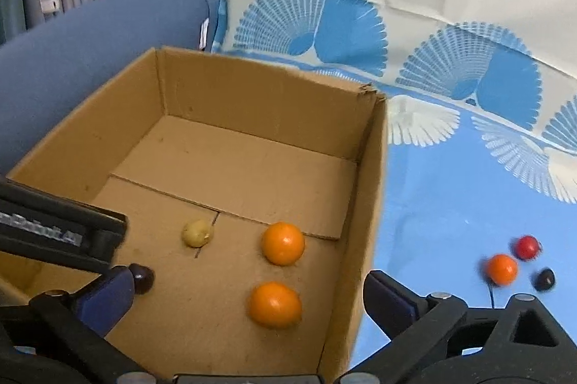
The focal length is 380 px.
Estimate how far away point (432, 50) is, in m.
0.55
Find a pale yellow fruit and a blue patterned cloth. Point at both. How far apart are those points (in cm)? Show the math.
Pale yellow fruit: pixel (198, 232), depth ≈ 35.3 cm
Blue patterned cloth: pixel (481, 198), depth ≈ 44.7 cm
Offset across the image ≈ 36.3 cm
Depth offset = 44.7 - 35.3 = 9.4 cm
Straight-line distance = √(offset across the image² + depth offset²) = √(36.3² + 9.4²) = 37.5 cm
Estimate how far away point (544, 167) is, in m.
0.49
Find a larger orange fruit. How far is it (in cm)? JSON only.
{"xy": [274, 305], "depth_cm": 29.1}
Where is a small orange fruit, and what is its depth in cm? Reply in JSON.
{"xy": [502, 269], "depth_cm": 33.8}
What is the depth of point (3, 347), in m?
0.06
